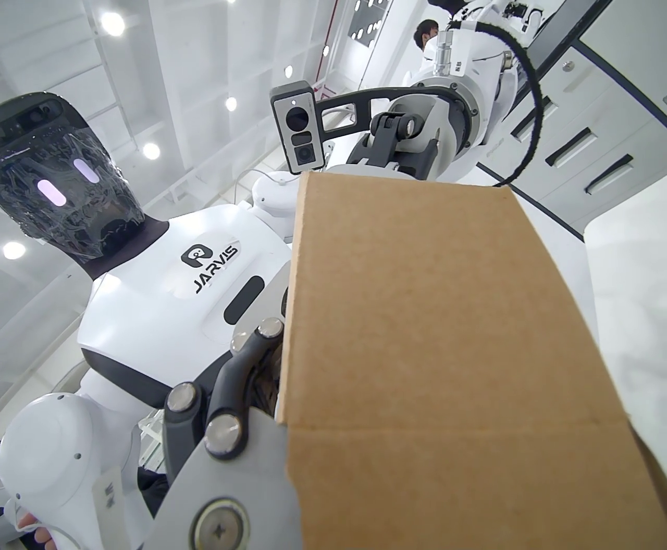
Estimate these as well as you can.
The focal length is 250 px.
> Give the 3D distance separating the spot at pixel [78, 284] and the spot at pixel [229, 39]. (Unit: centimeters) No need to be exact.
467 cm
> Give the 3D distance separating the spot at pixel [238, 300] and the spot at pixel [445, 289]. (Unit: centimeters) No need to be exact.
27 cm
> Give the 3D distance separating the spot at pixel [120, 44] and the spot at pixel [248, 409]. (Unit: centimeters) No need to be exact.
503 cm
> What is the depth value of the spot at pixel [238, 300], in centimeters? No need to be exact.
31 cm
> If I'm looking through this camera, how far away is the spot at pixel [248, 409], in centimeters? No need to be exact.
7 cm
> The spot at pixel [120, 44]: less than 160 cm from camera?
no
